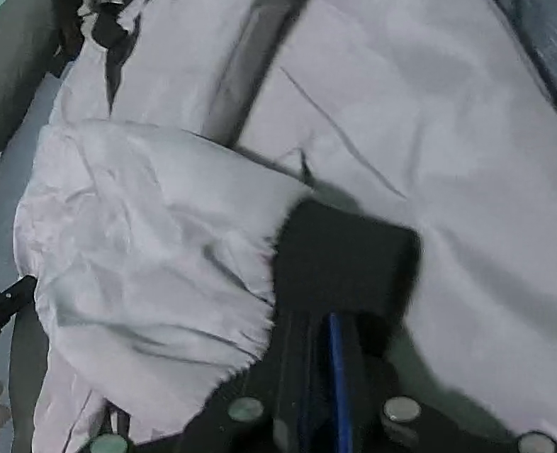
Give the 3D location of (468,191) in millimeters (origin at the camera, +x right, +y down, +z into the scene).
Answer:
(50, -9, 107)

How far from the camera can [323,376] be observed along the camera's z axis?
0.106m

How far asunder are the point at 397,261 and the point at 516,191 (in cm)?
3.9

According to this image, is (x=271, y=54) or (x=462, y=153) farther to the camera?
(x=271, y=54)

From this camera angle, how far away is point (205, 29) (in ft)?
0.742

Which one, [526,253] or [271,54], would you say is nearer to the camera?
[526,253]

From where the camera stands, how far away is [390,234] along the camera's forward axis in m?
0.123

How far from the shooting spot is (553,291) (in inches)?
3.28

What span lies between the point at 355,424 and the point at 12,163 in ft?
3.617

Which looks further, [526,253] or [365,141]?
[365,141]

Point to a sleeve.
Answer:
[149,237]

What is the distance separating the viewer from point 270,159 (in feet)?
0.622

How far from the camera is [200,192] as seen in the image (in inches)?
6.88

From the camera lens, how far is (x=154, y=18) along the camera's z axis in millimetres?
324

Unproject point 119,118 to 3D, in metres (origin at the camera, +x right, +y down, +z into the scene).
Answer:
(-0.123, -0.081, 0.309)

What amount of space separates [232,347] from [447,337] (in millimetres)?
86

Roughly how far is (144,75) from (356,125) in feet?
0.687

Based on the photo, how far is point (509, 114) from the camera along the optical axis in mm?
102
